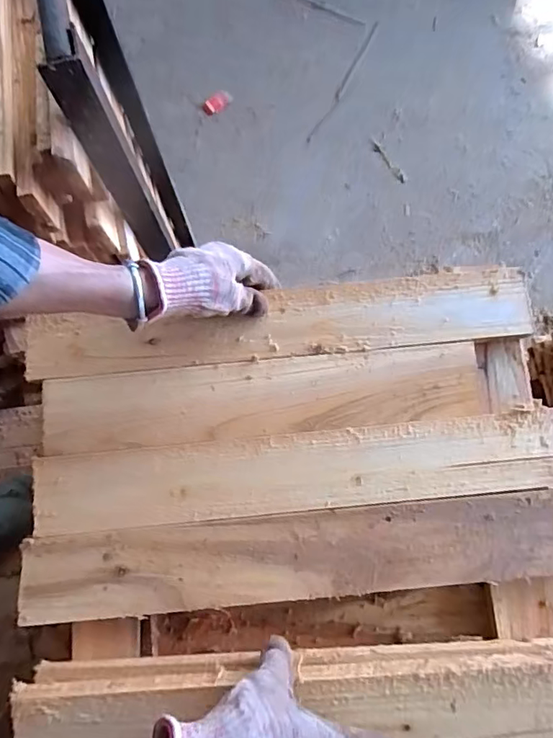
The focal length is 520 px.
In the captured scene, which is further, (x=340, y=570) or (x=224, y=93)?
(x=224, y=93)

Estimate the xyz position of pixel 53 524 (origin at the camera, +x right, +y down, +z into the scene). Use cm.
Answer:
(-20.3, 14.1, 47.4)

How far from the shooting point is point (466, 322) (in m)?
0.517

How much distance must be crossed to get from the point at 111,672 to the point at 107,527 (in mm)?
118

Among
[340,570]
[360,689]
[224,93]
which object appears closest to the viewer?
[360,689]

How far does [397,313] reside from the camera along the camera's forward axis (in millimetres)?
519

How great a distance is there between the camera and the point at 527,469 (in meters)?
0.483

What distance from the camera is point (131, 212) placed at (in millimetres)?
816

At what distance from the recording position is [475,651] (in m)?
0.443

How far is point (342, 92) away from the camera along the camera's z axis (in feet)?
7.249

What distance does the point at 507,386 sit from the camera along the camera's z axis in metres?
0.522

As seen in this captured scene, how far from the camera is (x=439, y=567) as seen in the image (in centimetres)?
46.4

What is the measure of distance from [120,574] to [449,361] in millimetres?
365

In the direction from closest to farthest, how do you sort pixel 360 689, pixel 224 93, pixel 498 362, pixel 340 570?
pixel 360 689, pixel 340 570, pixel 498 362, pixel 224 93

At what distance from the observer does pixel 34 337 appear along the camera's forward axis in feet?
1.681

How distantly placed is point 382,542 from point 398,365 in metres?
0.166

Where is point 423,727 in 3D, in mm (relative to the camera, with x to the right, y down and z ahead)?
(117, 285, 414)

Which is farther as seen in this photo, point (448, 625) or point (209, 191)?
point (209, 191)

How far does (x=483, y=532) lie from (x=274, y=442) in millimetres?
206

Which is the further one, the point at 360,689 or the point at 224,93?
the point at 224,93

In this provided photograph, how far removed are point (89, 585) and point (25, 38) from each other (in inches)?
28.84

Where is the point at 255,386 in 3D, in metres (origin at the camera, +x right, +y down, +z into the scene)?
(-0.020, 0.017, 0.502)

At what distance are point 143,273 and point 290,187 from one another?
6.407 feet
